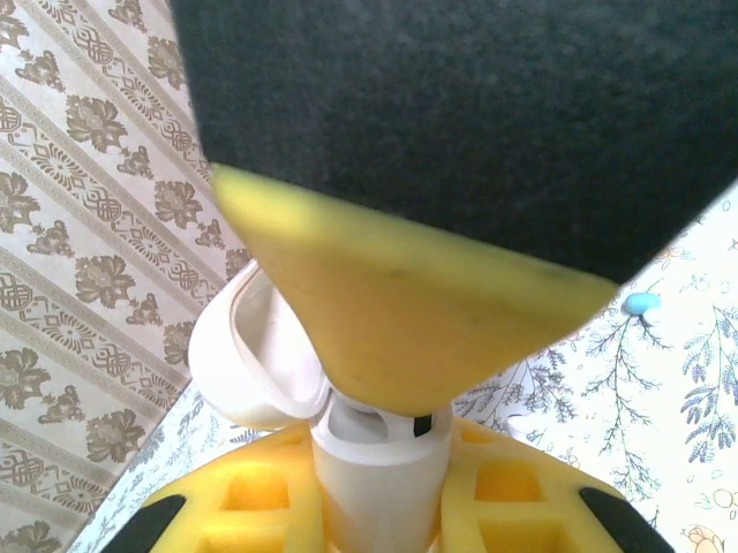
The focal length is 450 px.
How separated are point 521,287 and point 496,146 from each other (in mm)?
10

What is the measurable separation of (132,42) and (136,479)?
1.796 feet

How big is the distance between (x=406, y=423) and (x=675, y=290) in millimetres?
323

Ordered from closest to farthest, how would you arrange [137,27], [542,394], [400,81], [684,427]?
[400,81] → [684,427] → [542,394] → [137,27]

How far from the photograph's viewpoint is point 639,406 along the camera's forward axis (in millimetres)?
273

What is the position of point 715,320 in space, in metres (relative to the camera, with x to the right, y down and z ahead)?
(0.218, 0.028, 0.282)

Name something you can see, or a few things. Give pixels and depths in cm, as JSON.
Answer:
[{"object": "case", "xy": [248, 363], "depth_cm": 5.5}]

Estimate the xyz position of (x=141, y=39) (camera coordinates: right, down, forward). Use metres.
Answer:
(-0.308, -0.316, 0.591)

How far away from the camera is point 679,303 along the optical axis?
0.303 metres

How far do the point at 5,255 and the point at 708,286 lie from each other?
658 millimetres

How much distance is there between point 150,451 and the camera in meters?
0.532

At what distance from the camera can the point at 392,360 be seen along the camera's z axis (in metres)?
0.049

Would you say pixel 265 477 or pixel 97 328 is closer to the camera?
pixel 265 477

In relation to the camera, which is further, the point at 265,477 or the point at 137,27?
the point at 137,27

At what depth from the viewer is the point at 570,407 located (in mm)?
296

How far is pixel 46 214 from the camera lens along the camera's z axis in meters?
0.515

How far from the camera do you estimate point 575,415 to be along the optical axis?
0.291 metres

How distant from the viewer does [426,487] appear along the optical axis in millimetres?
61
